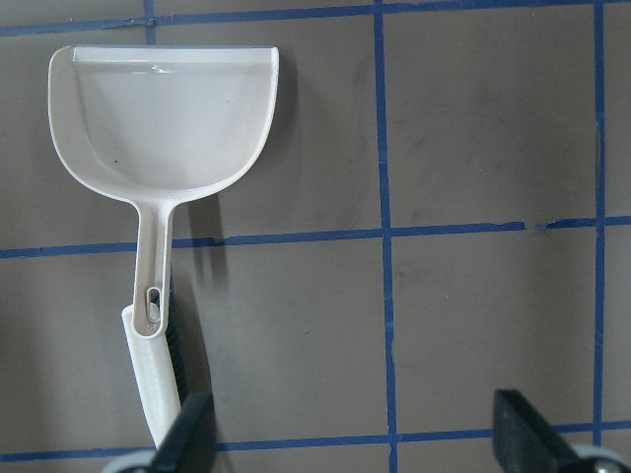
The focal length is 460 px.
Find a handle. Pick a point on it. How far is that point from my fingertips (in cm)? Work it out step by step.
Where the fingertips would meet: pixel (352, 404), depth ≈ 16.0 cm
Handle: pixel (150, 320), depth ≈ 42.8 cm
Forward = object depth − fingertip depth = 42.8 − 16.0 = 26.8 cm
Right of the fingertips ≈ -17.1 cm
Down from the fingertips ≈ 2.2 cm
Distance = √(forward² + right² + down²) = √(26.8² + (-17.1)² + 2.2²) = 31.9 cm
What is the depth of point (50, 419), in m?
0.522
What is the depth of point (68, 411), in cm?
52.1
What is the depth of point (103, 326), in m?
0.511
